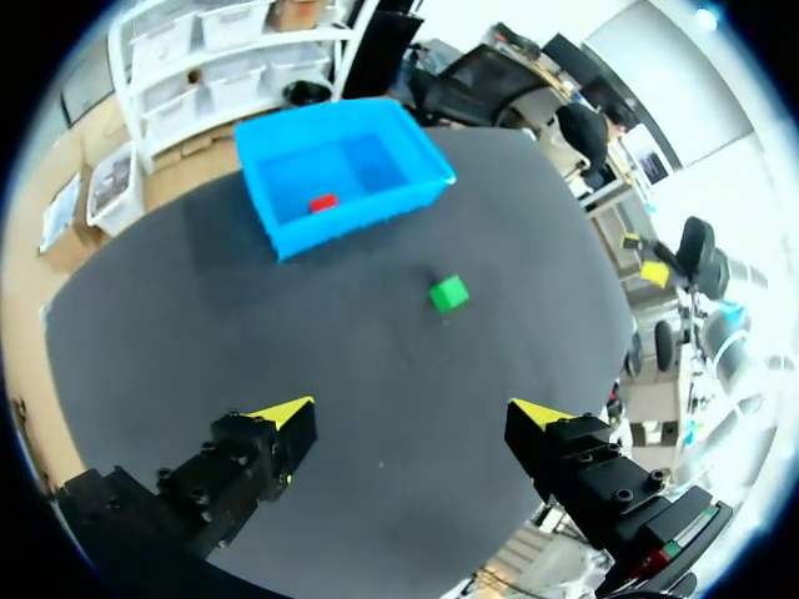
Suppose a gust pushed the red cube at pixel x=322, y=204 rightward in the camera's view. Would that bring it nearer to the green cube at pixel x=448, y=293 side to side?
yes
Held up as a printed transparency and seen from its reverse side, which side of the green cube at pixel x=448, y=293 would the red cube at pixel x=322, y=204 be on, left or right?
right
